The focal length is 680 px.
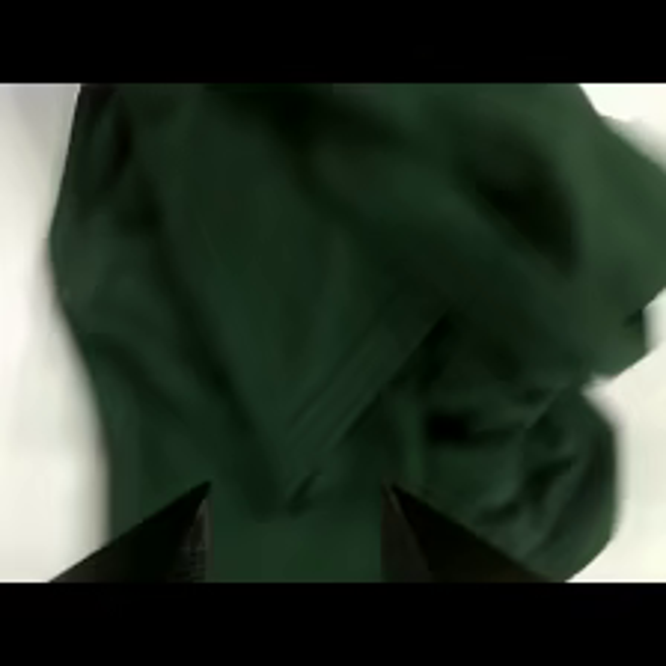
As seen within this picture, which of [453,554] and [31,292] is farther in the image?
[31,292]

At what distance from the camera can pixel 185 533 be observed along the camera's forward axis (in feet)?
0.527

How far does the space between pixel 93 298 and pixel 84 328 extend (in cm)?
1.4

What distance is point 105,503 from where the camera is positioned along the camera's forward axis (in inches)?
12.17

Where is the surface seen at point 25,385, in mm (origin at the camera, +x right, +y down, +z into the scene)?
(-118, 7, 305)

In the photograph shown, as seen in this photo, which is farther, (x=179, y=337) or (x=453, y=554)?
(x=179, y=337)

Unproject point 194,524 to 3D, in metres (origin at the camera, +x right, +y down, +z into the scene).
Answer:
(-0.023, 0.039, 0.169)

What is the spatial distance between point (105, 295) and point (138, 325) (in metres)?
0.020

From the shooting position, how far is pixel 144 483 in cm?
31.4

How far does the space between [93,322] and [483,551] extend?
0.721 feet

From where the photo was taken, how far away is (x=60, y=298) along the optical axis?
31.1 centimetres

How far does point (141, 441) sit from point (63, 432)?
3.4cm

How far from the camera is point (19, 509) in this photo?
30.1 centimetres

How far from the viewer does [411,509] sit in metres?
0.172

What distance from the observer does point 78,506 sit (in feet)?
1.006

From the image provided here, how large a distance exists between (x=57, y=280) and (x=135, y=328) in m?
0.041

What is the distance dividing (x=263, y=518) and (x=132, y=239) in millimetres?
144

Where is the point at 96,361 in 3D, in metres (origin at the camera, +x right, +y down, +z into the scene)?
(-0.088, -0.004, 0.312)

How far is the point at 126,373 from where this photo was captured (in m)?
0.313

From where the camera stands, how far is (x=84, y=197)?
0.314 metres

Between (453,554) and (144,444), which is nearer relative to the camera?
(453,554)
